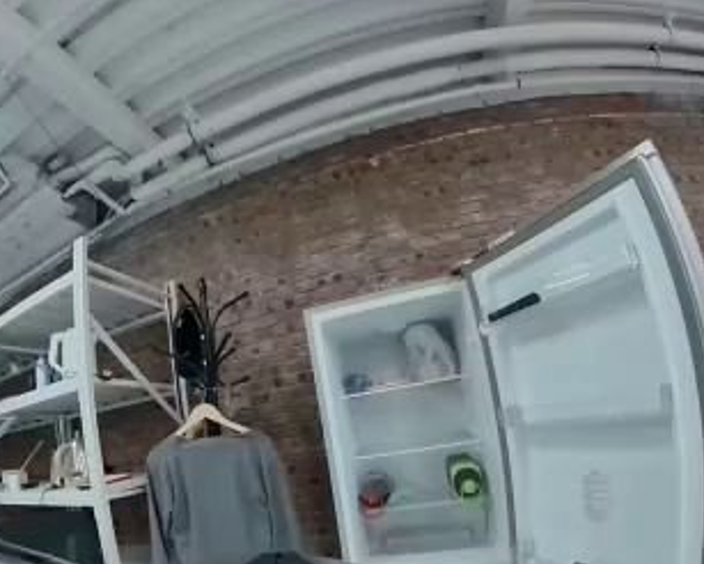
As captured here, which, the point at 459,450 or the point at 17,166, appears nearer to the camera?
the point at 459,450

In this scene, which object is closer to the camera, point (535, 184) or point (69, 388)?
point (69, 388)

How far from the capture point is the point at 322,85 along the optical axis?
1589 millimetres

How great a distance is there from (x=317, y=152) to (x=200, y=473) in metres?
1.65

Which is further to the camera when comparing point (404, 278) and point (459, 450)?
point (404, 278)

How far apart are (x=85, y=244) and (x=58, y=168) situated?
2.947 feet

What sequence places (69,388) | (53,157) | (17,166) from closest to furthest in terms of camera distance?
(69,388) → (17,166) → (53,157)

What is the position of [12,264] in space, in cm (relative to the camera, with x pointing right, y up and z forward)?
(-230.1, 30.6, 179.0)

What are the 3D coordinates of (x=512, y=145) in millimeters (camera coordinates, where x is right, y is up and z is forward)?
(793, 697, 1753)

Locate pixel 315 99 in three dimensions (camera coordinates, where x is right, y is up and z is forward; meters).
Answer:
(-0.148, 0.886, 1.693)

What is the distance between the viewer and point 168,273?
5.982 ft

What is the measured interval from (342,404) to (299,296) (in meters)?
0.70

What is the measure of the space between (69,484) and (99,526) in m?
0.28

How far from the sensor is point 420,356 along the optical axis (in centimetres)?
118.9

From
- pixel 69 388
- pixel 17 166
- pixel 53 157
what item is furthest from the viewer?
pixel 53 157

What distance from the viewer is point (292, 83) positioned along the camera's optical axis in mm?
1569

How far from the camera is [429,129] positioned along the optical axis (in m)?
1.84

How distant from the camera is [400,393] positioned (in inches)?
51.71

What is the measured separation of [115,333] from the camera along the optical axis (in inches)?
67.11

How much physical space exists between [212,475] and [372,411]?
663mm

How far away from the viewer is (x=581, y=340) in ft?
2.07

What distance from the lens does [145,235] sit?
194.8 cm

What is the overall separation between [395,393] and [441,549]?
0.60 meters
